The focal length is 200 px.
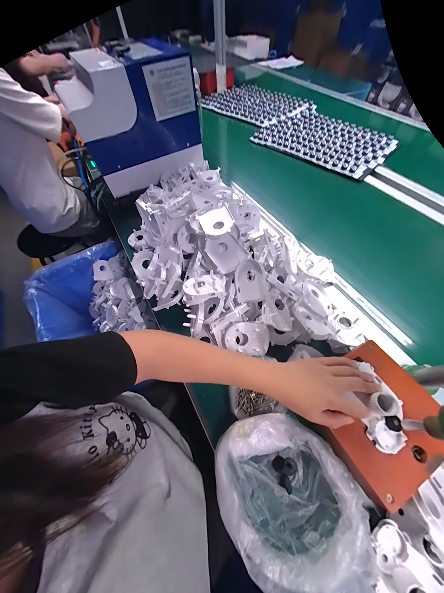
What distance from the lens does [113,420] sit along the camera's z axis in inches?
9.49

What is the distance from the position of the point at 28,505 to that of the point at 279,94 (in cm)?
143.0

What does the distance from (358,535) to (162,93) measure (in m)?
0.861

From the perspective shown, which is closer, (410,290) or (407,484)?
(407,484)

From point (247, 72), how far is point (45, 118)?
1210 mm

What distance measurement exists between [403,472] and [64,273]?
0.955 metres

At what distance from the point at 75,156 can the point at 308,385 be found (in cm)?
77.6

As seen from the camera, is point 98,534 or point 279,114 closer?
point 98,534

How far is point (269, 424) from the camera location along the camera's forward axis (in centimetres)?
29.6

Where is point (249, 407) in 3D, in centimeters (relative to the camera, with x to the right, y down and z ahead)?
(4.6, 18.5, 33.0)

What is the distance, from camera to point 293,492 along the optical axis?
0.935ft

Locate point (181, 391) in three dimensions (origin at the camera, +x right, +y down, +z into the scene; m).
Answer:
(-0.097, 0.226, 0.468)

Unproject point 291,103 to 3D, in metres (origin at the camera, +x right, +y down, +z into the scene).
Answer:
(0.316, -0.876, 0.893)

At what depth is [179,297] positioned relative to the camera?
1.328 ft

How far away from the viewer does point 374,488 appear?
9.47 inches

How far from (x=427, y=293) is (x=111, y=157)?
137.1 cm

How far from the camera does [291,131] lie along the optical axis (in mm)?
778

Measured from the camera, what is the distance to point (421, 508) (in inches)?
9.32

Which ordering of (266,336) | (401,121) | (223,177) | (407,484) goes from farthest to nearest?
(223,177) > (401,121) > (266,336) > (407,484)

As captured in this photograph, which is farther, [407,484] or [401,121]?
[401,121]

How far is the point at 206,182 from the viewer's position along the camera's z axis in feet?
1.967

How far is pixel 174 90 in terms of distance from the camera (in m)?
0.487

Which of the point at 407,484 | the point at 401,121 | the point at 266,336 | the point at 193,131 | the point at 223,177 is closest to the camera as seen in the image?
the point at 407,484
